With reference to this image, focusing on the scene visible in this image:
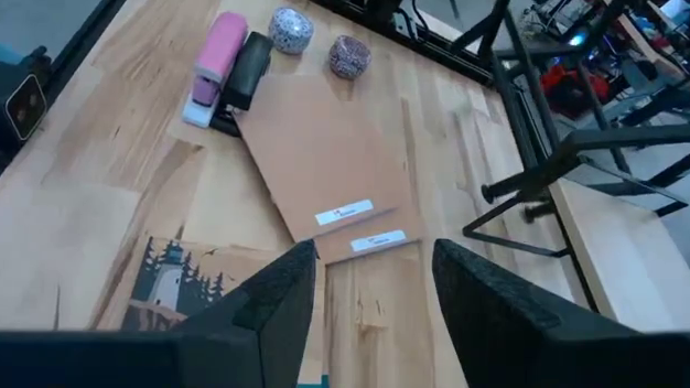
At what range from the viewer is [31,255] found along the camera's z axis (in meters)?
0.264

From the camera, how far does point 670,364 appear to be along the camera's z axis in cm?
3.8

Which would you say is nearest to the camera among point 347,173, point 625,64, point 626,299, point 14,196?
point 14,196

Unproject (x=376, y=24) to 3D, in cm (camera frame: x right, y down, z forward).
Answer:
(5.9, -31.9, 67.3)

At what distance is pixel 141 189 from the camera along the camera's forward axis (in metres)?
0.327

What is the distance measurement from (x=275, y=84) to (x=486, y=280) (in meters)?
0.455

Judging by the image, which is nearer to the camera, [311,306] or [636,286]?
[311,306]

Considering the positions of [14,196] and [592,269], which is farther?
[592,269]

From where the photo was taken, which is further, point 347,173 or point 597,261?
point 347,173

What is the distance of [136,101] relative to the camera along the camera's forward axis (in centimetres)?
37.1

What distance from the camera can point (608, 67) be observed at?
3006 millimetres

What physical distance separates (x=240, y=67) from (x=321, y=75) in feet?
0.543

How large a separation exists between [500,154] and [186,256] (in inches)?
22.15

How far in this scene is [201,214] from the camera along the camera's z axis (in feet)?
1.114

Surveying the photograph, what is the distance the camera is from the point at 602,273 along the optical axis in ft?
1.110

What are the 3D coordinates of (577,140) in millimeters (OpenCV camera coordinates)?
(249, -57, 379)

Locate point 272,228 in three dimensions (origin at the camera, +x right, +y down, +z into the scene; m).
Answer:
(-0.074, 0.036, 0.367)

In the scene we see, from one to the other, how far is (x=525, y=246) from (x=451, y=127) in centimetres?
23.2

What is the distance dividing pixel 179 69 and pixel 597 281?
0.498 meters

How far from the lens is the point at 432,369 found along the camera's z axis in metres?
0.364

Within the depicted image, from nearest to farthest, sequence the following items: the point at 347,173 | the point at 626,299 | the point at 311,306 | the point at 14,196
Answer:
the point at 311,306 < the point at 14,196 < the point at 626,299 < the point at 347,173

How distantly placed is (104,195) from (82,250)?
0.052 meters

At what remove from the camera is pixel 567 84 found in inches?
112.78
